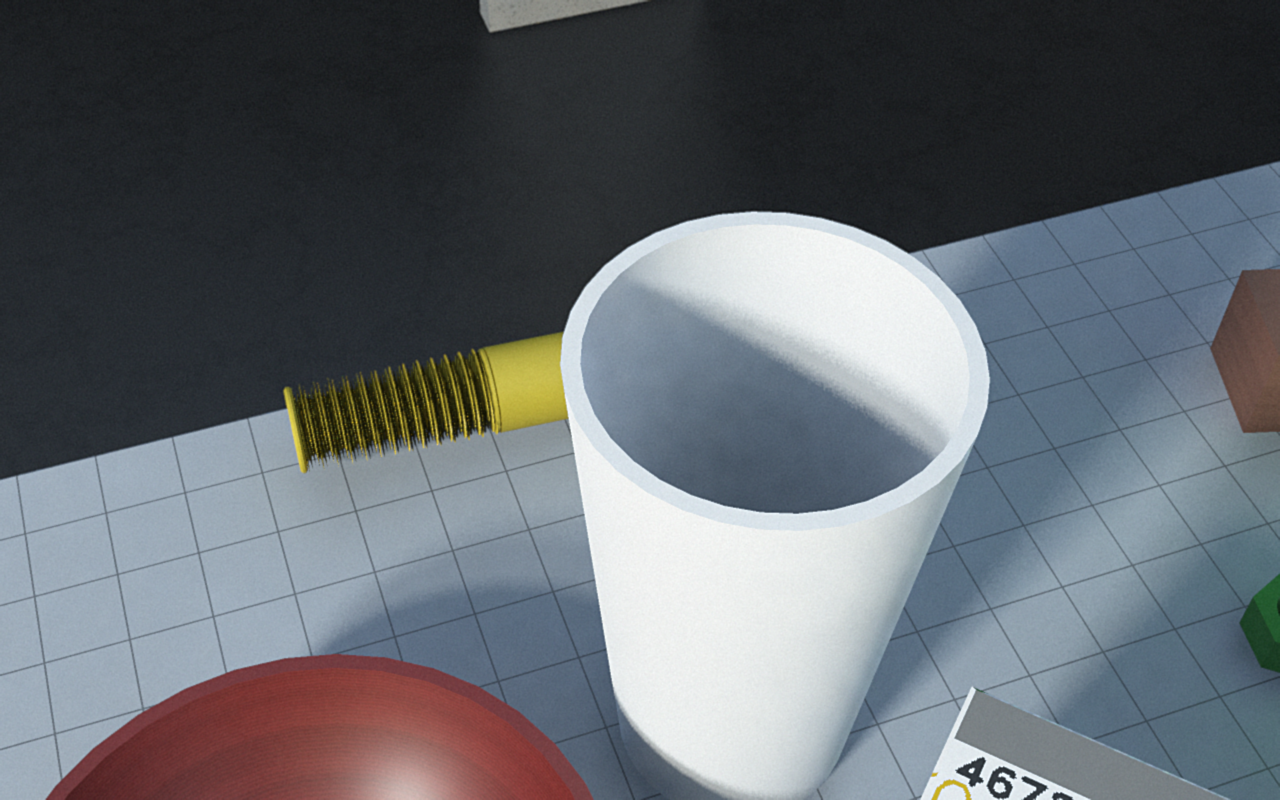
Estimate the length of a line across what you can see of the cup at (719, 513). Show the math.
Actual size: about 6.1 cm
Opposite edges: (588, 535), (959, 475)
Apparent size = sqrt((959 - 588)^2 + (535 - 475)^2) = 376 px
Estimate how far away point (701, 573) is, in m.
0.25
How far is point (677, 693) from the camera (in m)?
0.28
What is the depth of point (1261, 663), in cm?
34.5
